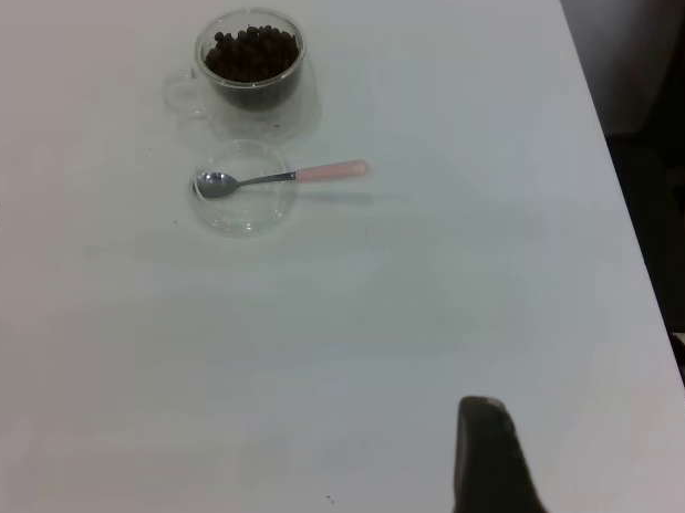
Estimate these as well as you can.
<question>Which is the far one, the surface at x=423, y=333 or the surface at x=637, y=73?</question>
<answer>The surface at x=637, y=73</answer>
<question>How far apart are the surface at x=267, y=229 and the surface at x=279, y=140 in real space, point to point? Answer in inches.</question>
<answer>3.5 inches</answer>
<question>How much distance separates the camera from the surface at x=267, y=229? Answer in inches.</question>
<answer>21.3 inches</answer>
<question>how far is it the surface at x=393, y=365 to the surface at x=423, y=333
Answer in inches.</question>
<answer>1.3 inches</answer>
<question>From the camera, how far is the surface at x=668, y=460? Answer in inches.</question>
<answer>17.6 inches</answer>
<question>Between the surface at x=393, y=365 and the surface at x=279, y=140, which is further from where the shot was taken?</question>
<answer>The surface at x=279, y=140</answer>
